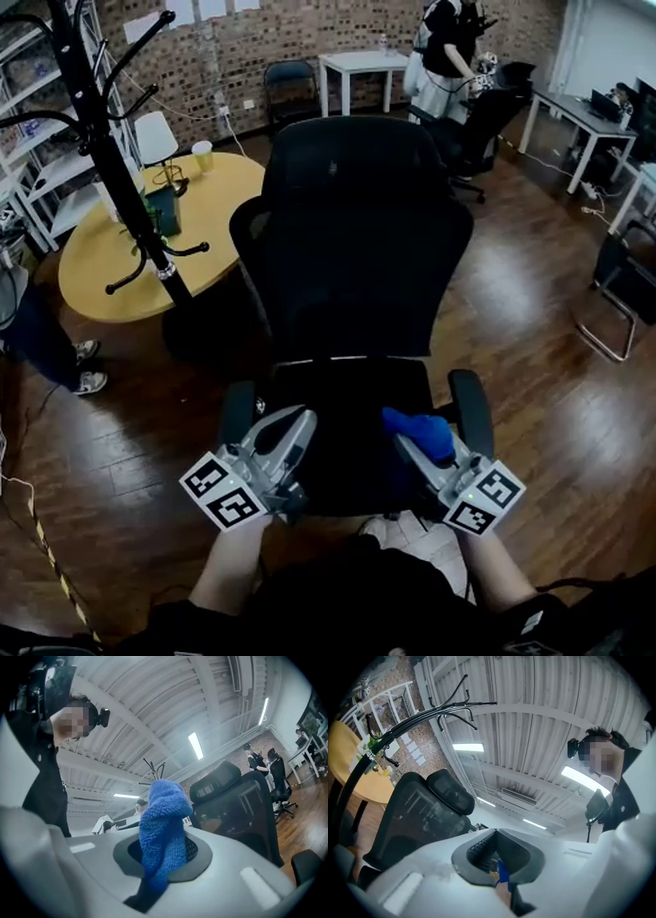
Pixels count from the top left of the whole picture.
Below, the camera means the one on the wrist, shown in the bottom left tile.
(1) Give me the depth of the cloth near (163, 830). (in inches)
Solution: 3 in or so.
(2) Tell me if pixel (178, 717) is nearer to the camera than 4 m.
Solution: yes
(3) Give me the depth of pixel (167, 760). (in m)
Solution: It's 2.55 m away.
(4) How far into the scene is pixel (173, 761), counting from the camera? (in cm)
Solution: Roughly 265 cm.
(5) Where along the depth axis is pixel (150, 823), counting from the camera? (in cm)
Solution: 7 cm from the camera.
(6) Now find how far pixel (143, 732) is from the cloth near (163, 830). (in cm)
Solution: Roughly 184 cm.
